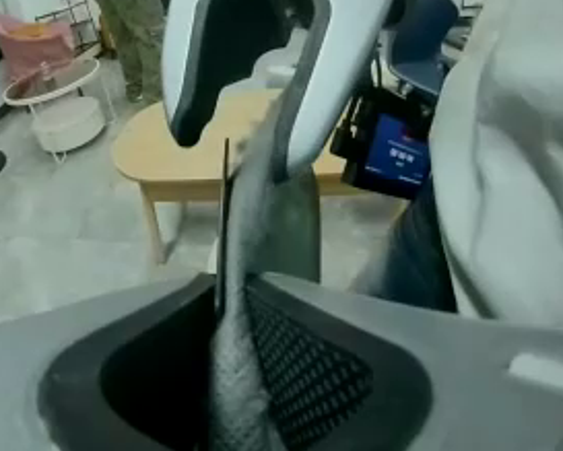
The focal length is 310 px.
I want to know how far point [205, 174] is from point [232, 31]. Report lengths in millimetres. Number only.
692
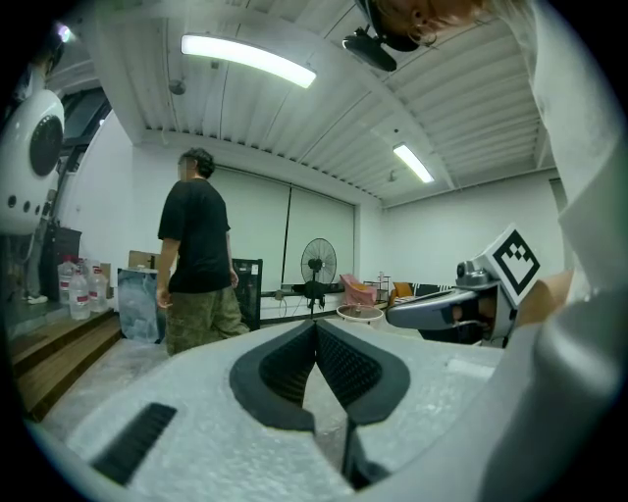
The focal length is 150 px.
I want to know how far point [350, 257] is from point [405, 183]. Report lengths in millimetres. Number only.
2278
